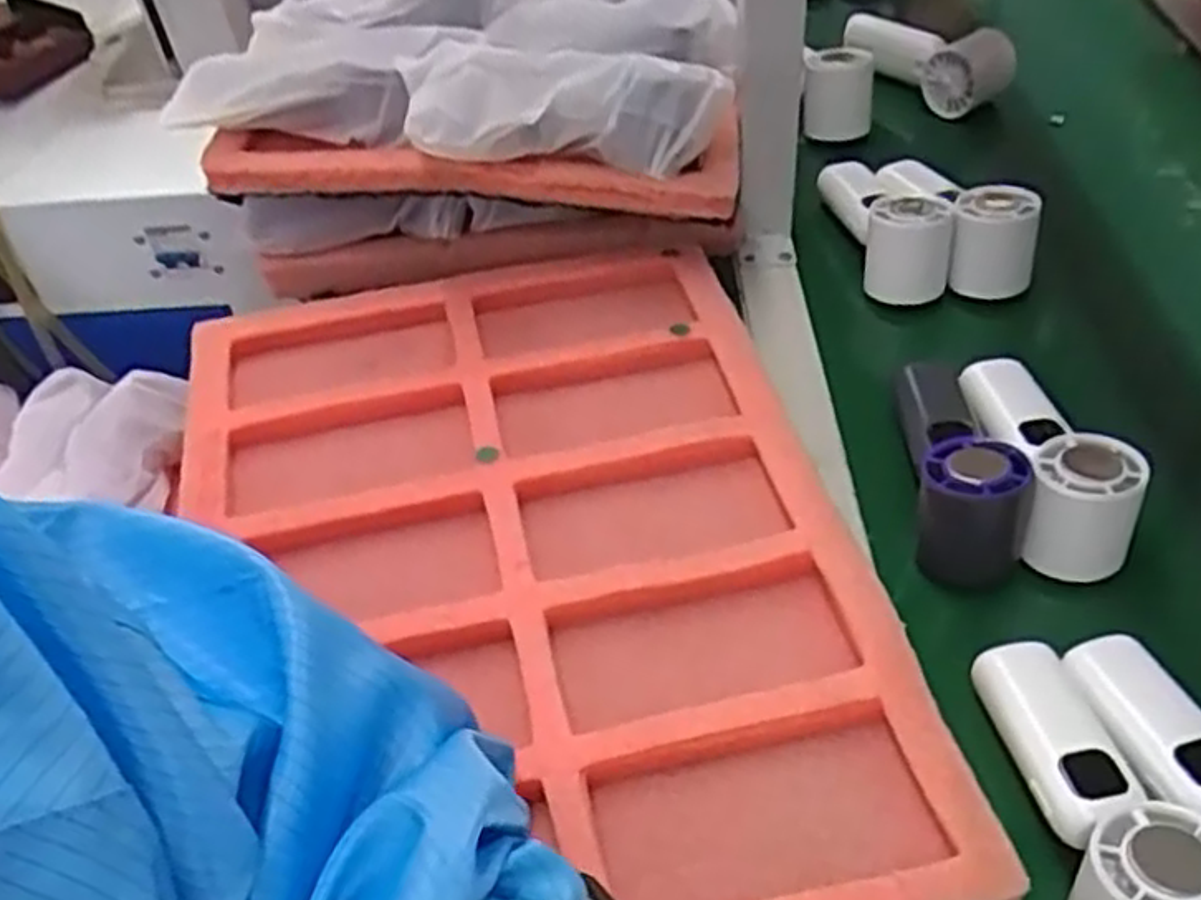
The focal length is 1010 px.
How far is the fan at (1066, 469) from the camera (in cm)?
55.5
